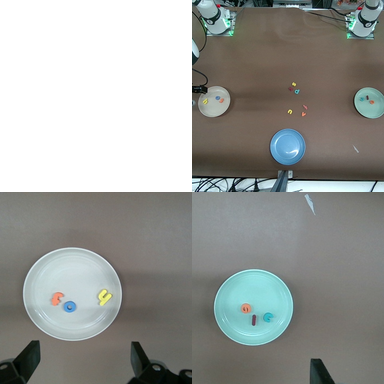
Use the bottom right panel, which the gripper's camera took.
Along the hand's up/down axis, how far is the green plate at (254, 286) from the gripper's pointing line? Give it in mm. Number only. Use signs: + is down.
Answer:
-20
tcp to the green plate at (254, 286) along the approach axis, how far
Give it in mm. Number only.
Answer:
385
